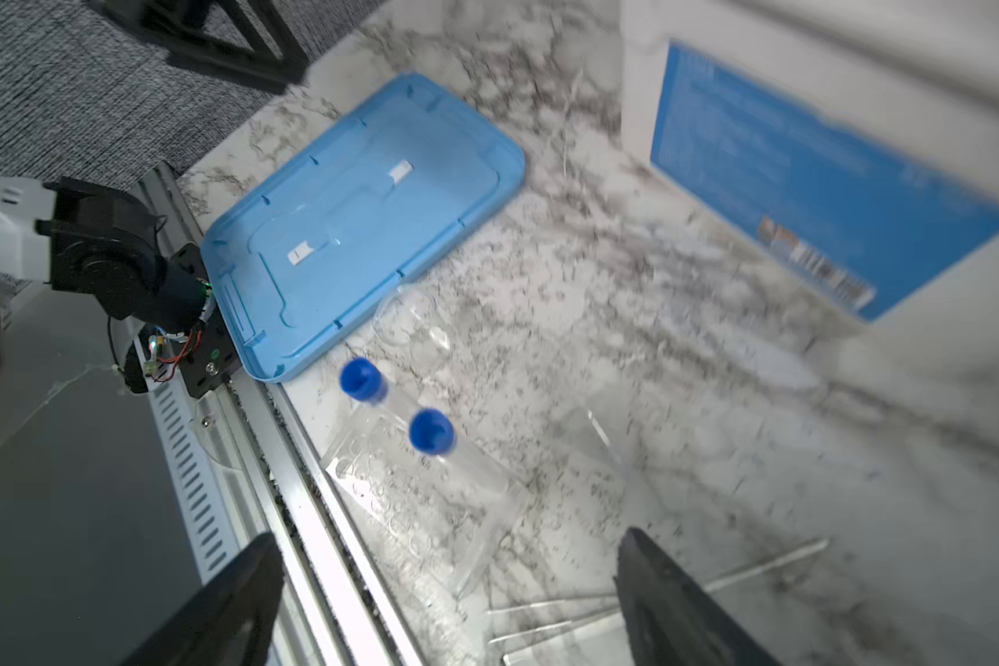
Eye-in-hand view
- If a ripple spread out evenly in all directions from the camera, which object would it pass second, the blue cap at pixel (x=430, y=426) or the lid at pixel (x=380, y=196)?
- The lid.
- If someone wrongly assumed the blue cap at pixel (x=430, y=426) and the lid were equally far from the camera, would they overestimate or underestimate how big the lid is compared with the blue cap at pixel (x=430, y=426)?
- Underestimate.
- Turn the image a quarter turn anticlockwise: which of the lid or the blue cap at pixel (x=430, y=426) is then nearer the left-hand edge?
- The lid.
